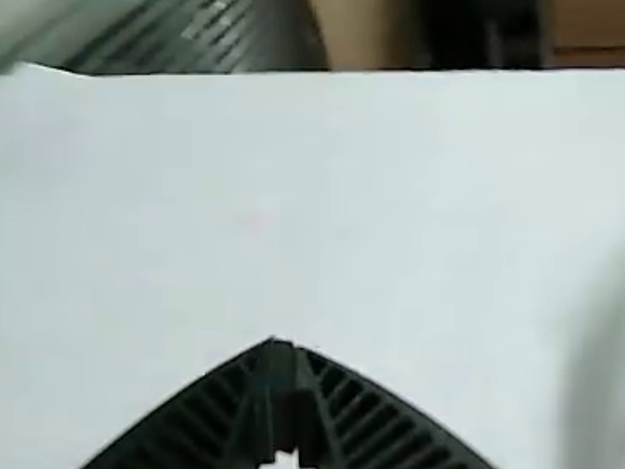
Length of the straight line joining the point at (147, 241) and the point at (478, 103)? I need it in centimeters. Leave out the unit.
20.0
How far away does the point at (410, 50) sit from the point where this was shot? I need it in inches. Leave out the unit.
63.1
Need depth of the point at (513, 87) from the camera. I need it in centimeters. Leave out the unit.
44.2
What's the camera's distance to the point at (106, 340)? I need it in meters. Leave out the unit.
0.331
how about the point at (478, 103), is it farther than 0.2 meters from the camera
yes
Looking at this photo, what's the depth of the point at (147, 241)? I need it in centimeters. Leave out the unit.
38.4
